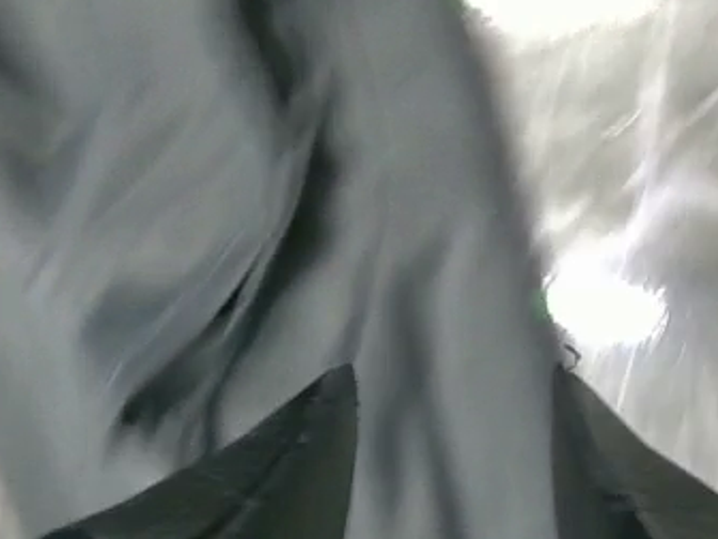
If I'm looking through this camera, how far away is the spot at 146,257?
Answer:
Approx. 254 mm.
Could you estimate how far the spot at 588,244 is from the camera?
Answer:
Approx. 174 mm.
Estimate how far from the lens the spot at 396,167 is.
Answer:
Approx. 195 mm.
